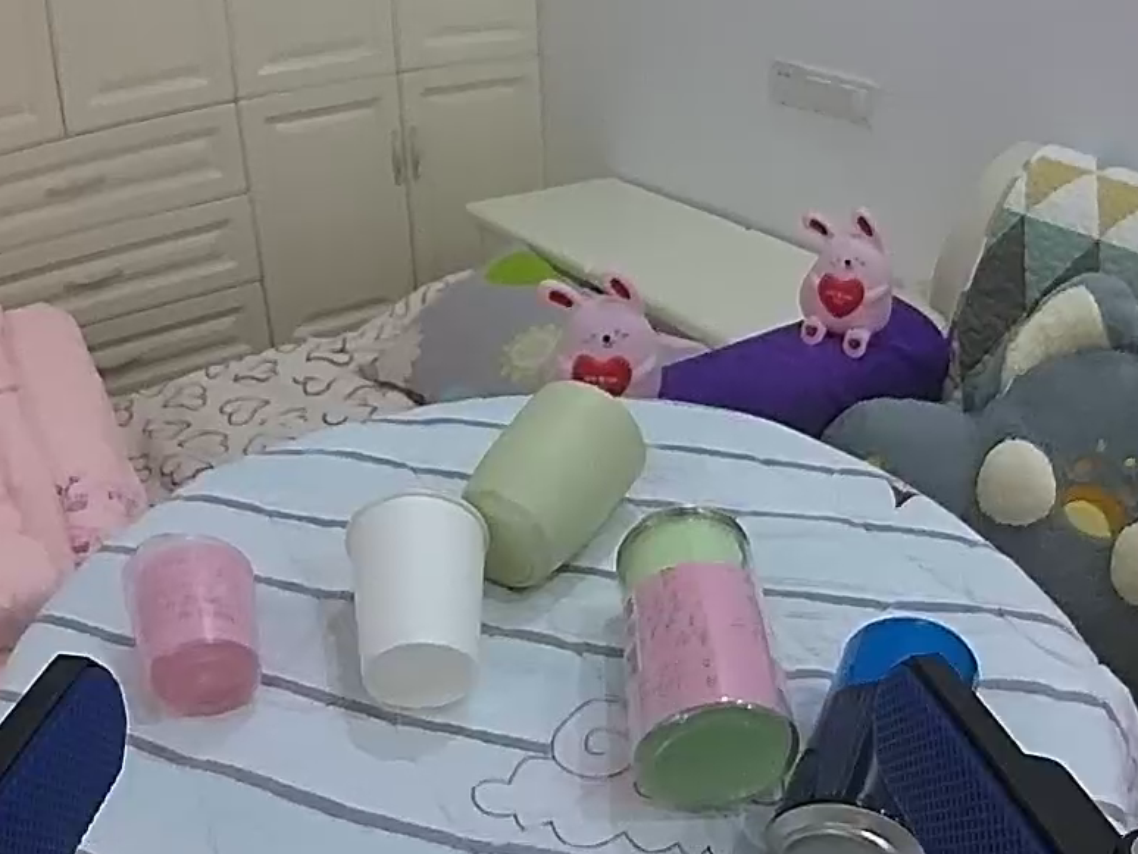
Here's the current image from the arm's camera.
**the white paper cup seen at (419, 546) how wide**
5.7 cm.

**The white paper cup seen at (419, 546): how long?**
10.5 cm.

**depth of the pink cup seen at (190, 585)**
40.1 cm.

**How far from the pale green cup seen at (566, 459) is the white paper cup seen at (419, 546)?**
10.2 cm.

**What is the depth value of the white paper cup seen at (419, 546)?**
41.8 cm.

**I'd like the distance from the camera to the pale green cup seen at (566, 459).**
47.9 cm.

